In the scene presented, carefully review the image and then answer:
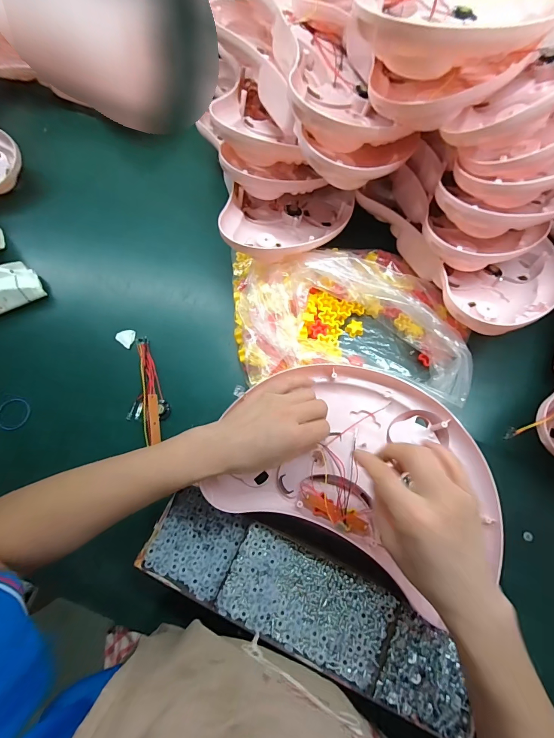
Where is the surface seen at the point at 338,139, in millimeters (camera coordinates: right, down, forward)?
(66, -245, 362)

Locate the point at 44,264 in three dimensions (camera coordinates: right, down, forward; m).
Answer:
(-0.374, -0.167, 0.547)

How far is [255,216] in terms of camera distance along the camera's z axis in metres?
0.504

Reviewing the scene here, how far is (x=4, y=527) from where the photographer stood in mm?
270

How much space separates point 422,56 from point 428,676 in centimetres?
59.1

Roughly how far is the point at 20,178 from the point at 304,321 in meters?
0.557

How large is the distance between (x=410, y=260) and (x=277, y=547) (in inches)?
17.16

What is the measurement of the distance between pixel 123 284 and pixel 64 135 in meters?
0.384

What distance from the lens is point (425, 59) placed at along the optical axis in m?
0.293

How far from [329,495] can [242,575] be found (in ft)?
0.436

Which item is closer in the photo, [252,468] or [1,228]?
[252,468]

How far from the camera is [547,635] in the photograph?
0.404 meters

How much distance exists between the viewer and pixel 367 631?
0.350 meters

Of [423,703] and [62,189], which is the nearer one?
[423,703]

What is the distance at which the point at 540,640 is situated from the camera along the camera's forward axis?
0.407m

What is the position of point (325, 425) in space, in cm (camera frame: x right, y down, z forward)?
(5.4, 6.2, 36.1)

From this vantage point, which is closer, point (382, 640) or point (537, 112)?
point (537, 112)

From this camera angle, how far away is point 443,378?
442 mm

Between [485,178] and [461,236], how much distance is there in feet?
0.299

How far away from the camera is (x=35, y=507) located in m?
0.281

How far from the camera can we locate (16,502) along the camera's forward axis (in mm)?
287

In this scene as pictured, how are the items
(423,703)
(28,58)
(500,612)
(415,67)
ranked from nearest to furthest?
(500,612) < (415,67) < (423,703) < (28,58)

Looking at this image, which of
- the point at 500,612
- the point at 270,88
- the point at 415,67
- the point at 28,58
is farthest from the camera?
the point at 28,58
